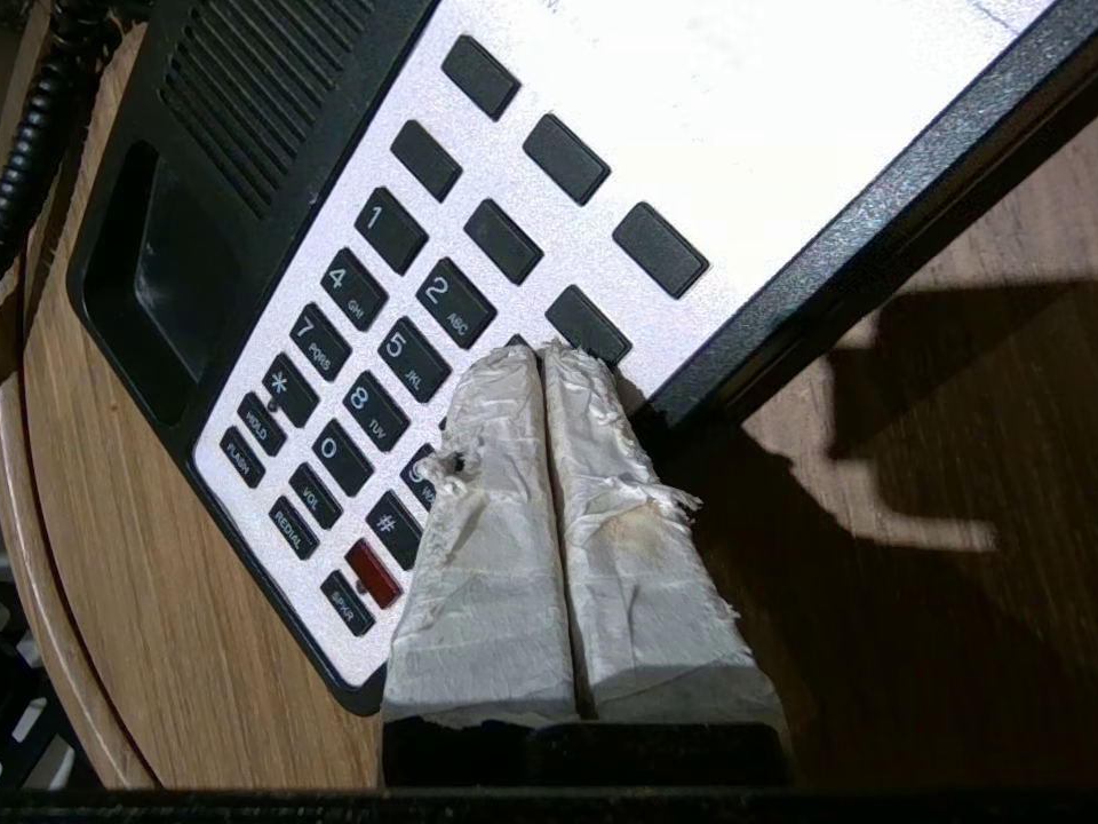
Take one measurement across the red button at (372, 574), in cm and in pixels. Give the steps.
Real size ~ 1.5 cm
Edges: (352, 547), (393, 602)
Size in pixels = sqrt((393 - 352)**2 + (602 - 547)**2) = 69 px
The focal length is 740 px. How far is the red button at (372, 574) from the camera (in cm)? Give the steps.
Depth = focal length * real size / size in pixels = 740 * 1.5 / 69 = 16.1 cm
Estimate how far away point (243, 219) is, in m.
0.165
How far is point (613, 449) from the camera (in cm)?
9.7
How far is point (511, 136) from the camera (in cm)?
12.3
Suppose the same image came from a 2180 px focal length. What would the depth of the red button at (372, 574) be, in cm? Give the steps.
Depth = focal length * real size / size in pixels = 2180 * 1.5 / 69 = 47.4 cm
